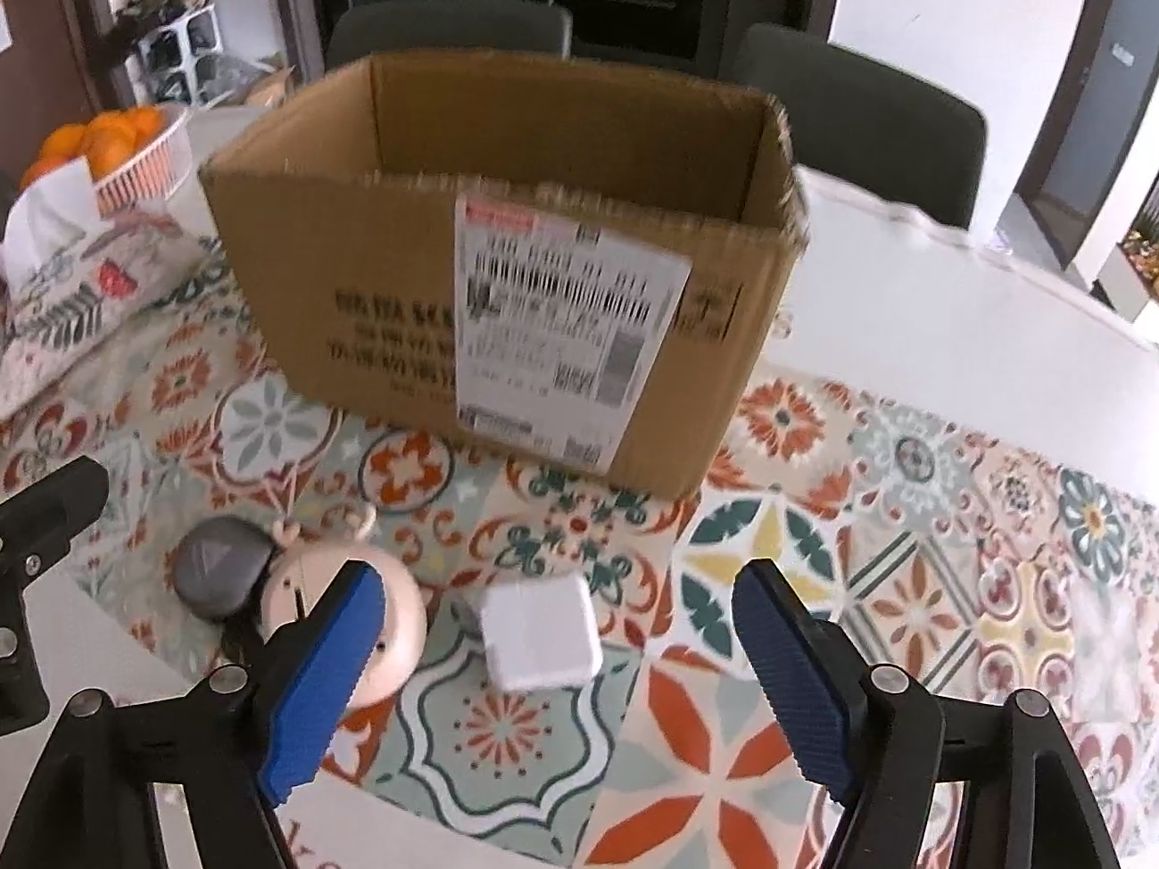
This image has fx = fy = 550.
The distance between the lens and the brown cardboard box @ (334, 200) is 0.17 meters.
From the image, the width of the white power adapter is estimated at 0.04 meters.
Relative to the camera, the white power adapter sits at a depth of 0.20 meters.
